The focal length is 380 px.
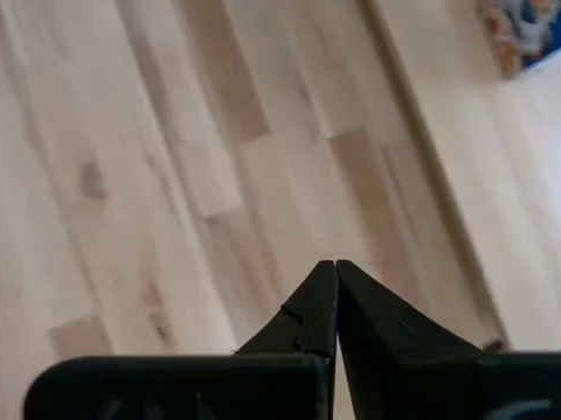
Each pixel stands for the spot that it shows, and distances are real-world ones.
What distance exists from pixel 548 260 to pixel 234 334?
0.870ft

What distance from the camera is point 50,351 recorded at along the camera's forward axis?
0.31m

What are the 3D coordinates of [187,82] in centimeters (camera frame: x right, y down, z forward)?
(-8.0, -11.1, 33.4)

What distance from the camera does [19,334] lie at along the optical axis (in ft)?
1.00

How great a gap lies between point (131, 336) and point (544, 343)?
33.2 centimetres

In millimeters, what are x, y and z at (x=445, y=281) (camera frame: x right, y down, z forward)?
(150, 65, 334)

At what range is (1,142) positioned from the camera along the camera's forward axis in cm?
31.8

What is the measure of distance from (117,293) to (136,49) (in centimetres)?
20.7

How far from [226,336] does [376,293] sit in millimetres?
260

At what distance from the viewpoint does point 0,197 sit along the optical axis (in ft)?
1.03

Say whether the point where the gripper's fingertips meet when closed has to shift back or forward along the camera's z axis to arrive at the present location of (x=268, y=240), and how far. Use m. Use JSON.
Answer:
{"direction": "forward", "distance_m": 0.218}

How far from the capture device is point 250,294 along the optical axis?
12.64 inches

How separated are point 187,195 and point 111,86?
112 millimetres

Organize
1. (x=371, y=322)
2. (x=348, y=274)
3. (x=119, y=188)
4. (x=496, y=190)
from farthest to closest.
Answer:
(x=119, y=188), (x=496, y=190), (x=348, y=274), (x=371, y=322)

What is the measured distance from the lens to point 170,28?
337 mm

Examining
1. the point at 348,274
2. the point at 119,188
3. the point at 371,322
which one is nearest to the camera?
the point at 371,322

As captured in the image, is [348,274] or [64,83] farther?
[64,83]

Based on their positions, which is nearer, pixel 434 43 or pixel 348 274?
pixel 348 274

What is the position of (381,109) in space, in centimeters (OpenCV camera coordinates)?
(9.3, -9.3, 34.4)

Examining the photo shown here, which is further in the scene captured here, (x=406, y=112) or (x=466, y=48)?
(x=406, y=112)

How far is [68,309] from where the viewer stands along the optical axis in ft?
1.02

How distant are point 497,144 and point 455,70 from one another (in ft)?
0.23

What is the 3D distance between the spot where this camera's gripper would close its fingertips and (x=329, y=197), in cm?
22.9

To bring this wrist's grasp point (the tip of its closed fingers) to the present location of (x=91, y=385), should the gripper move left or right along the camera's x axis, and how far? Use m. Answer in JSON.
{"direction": "left", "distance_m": 0.034}

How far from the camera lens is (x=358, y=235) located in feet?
1.09

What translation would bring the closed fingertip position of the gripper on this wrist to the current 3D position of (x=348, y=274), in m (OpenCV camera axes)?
(0.000, -0.003, -0.016)

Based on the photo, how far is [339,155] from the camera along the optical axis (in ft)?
1.11
